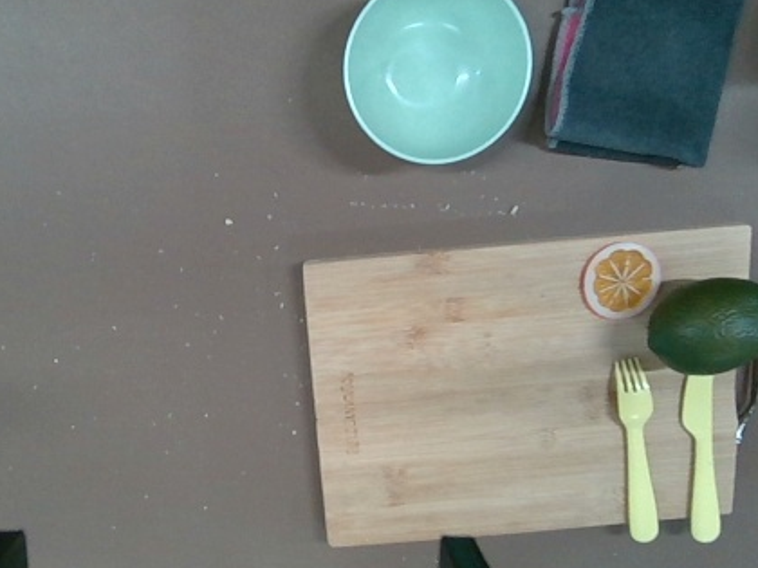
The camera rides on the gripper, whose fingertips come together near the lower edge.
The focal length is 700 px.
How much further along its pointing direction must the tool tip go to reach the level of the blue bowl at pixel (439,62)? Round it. Approx. 34 centimetres
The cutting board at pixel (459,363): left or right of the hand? Right
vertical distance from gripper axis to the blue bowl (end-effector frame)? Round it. 18 centimetres up
